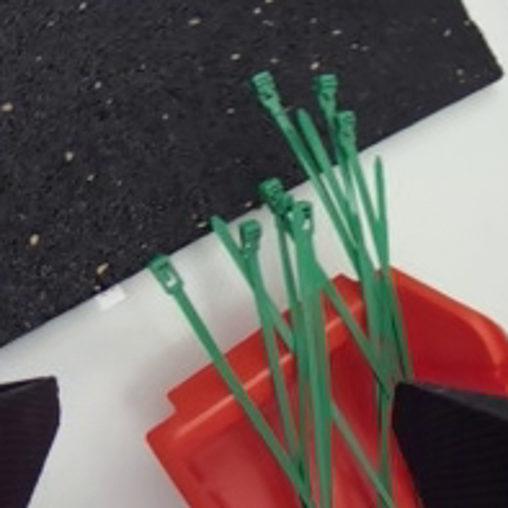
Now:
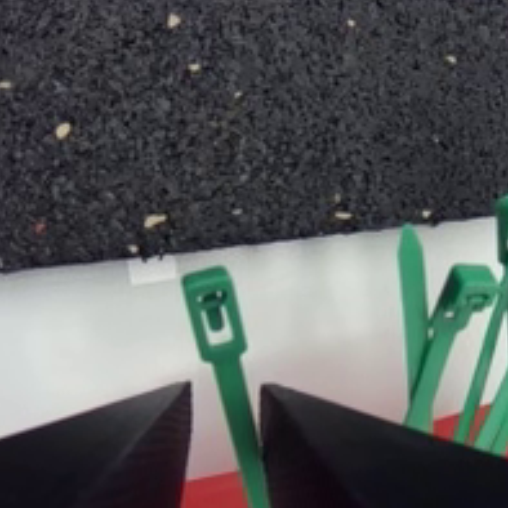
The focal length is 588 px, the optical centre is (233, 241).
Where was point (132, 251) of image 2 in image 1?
[97, 289]
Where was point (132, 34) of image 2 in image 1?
[50, 172]
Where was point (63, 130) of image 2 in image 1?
[34, 239]
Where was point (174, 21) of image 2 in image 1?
[69, 156]
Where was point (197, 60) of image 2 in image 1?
[90, 173]
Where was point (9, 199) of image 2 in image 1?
[19, 288]
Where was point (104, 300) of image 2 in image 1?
[92, 324]
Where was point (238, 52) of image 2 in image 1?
[110, 159]
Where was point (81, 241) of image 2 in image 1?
[67, 295]
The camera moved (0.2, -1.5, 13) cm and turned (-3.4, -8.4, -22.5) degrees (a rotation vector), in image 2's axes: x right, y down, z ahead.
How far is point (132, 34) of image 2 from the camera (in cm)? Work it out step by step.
Match in image 1: (50, 172)
Lens distortion: too large to triangulate
Depth by eye ≈ 16.7 cm
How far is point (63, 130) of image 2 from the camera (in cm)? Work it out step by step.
Match in image 1: (34, 239)
Lens distortion: too large to triangulate
Depth by eye ≈ 16.6 cm
